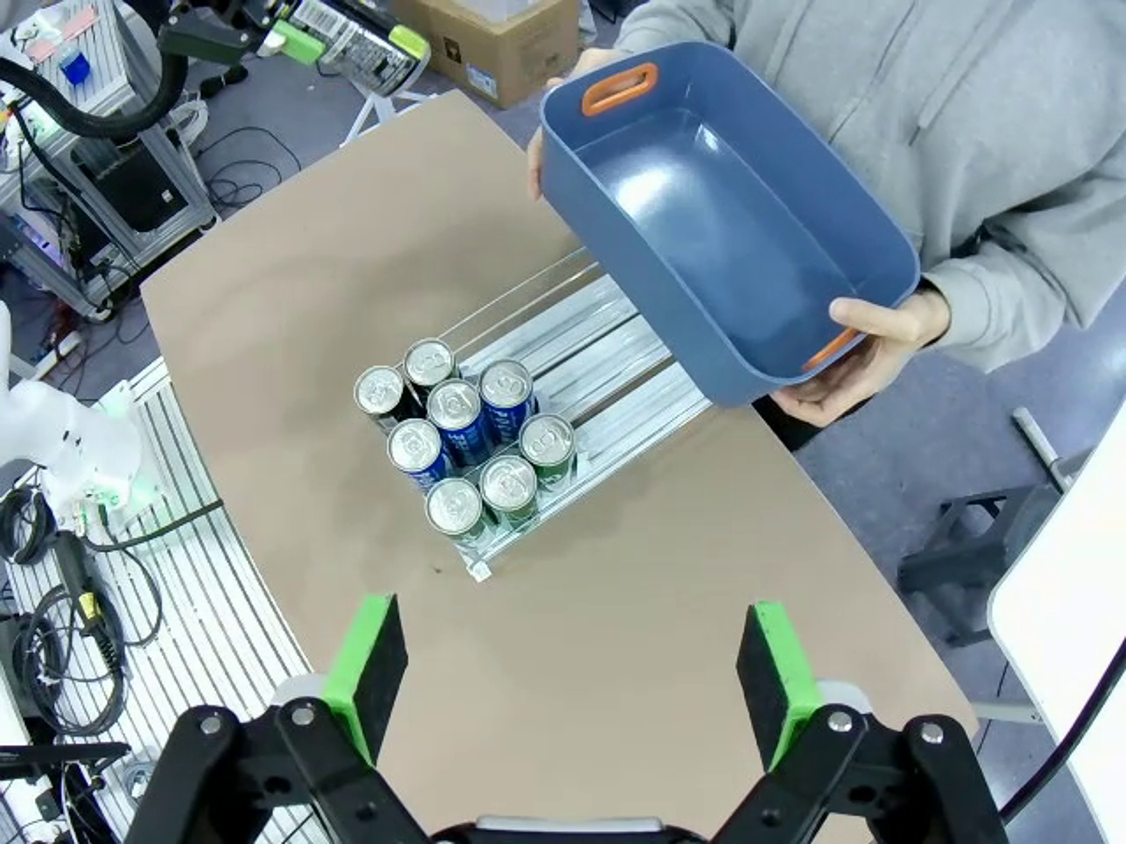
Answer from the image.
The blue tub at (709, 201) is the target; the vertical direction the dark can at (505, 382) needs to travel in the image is up.
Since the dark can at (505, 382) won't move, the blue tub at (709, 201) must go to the left in the image to meet it.
